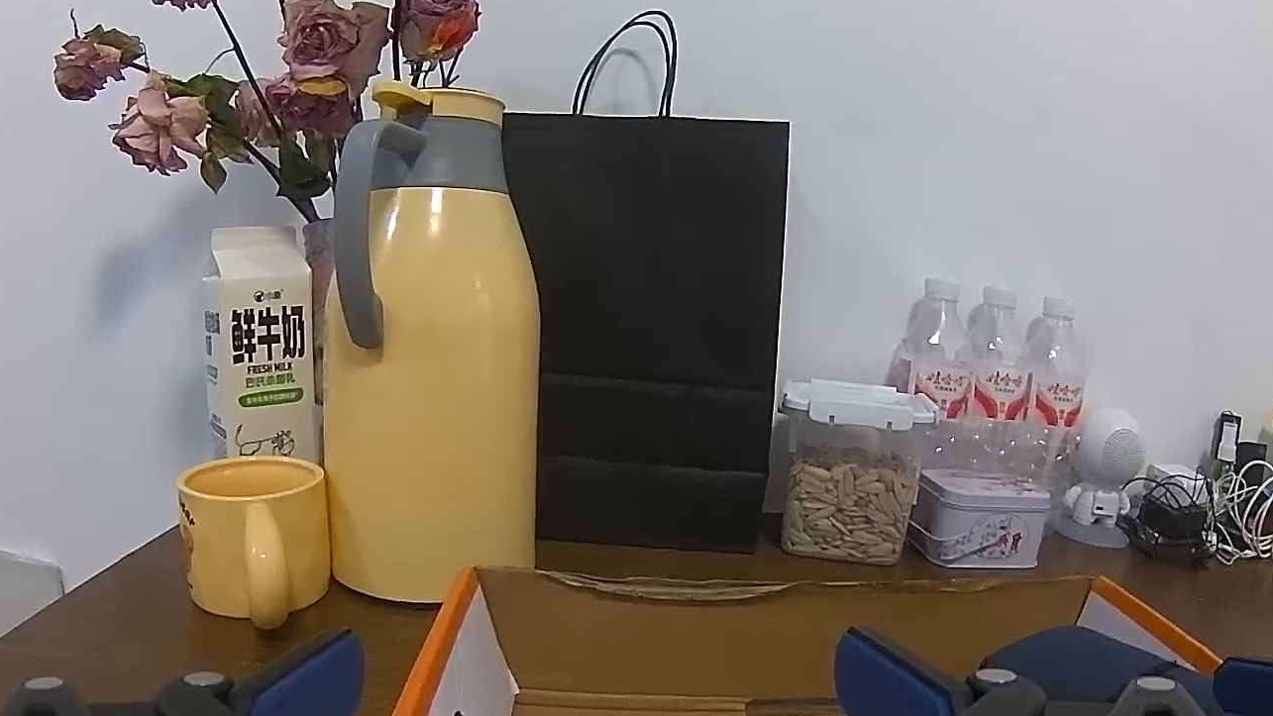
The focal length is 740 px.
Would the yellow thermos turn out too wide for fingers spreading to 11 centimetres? Yes
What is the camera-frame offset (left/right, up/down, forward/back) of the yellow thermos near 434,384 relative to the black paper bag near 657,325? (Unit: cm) 13.8 left, 5.5 down, 12.7 back
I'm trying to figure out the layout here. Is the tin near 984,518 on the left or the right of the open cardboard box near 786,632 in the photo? right
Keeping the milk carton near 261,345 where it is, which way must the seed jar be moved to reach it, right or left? left
